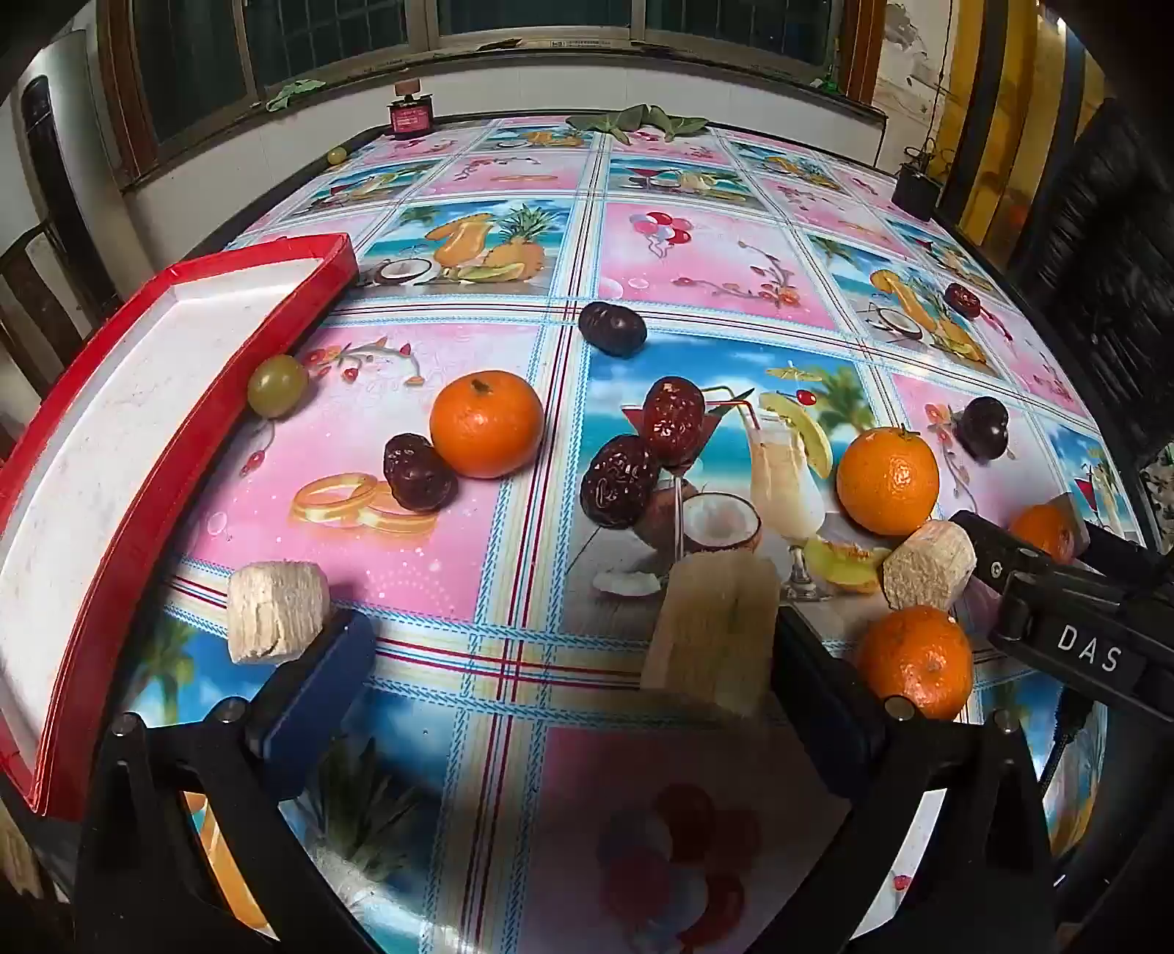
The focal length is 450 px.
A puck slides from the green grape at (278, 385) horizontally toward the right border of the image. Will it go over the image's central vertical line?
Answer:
yes
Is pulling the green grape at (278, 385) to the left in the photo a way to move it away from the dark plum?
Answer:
yes
